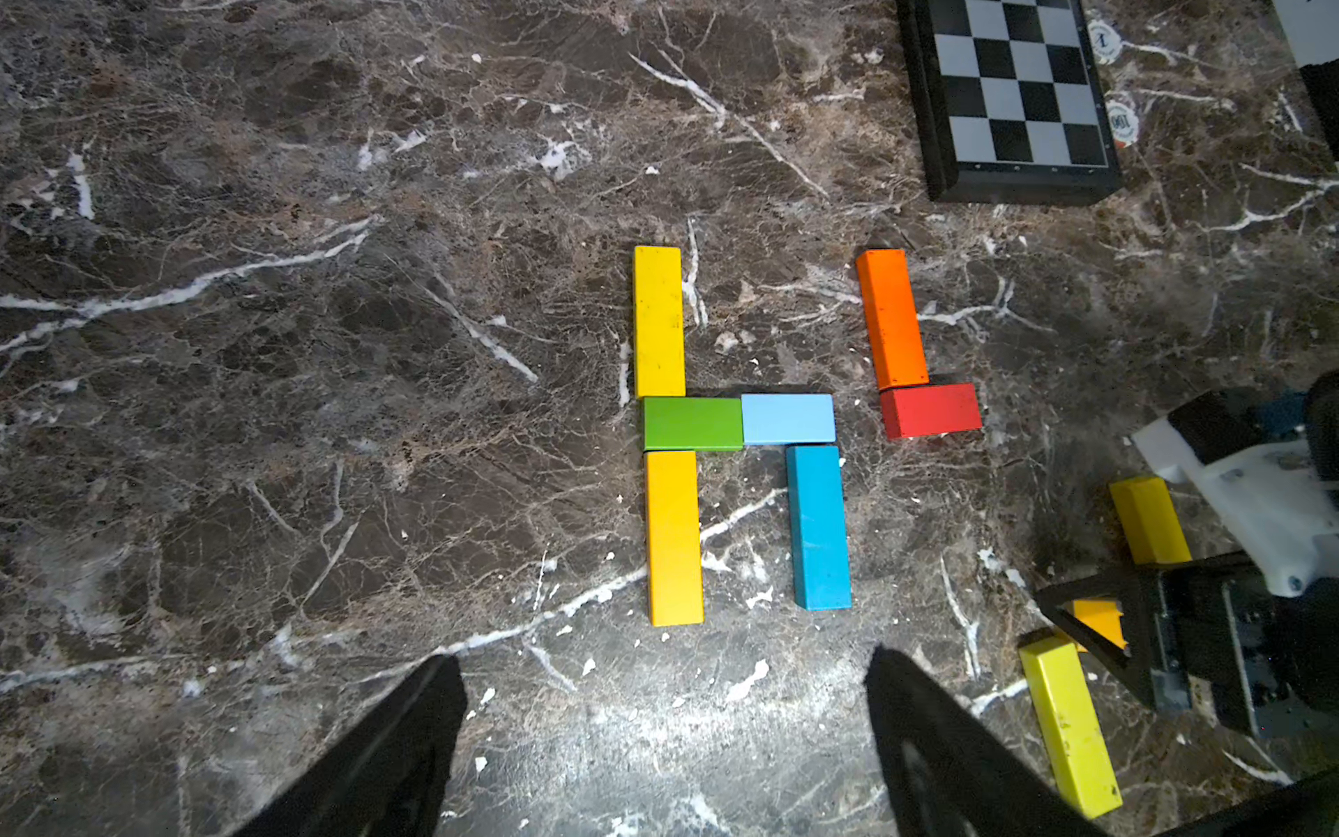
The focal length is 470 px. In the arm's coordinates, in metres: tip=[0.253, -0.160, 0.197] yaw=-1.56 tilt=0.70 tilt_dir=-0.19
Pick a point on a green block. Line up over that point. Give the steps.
Green block: at (681, 423)
Going straight down, the gripper lands at: (605, 570)
Gap right in the picture ≈ 0.042 m
Gap up in the picture ≈ 0.079 m
Picture right, in the arm's axes = (cos(yaw), sin(yaw)) = (cos(-1.56), sin(-1.56)) = (0.011, -1.000)
Picture up, in the arm's axes = (-sin(yaw), cos(yaw)) = (1.000, 0.011)
Move = gap right × picture right + gap up × picture up = 0.042 × (0.011, -1.000) + 0.079 × (1.000, 0.011) = (0.079, -0.041) m
New position = tip + move = (0.253, -0.160) + (0.079, -0.041) = (0.332, -0.201) m
Length of the move = √(0.079² + (-0.041)²) = 0.089 m
Lined up to begin with (within 0.02 m)? 0.089 ≥ 0.02, so no
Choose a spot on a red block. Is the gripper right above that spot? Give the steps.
Red block: at (923, 411)
Going straight down, the gripper lands at: (605, 570)
Gap right in the picture ≈ 0.203 m
Gap up in the picture ≈ 0.091 m
Picture right, in the arm's axes = (cos(yaw), sin(yaw)) = (cos(-1.56), sin(-1.56)) = (0.011, -1.000)
Picture up, in the arm's axes = (-sin(yaw), cos(yaw)) = (1.000, 0.011)
Move = gap right × picture right + gap up × picture up = 0.203 × (0.011, -1.000) + 0.091 × (1.000, 0.011) = (0.093, -0.202) m
New position = tip + move = (0.253, -0.160) + (0.093, -0.202) = (0.346, -0.362) m
Length of the move = √(0.093² + (-0.202)²) = 0.222 m
Lined up (within 0.02 m)? 0.222 ≥ 0.02, so no
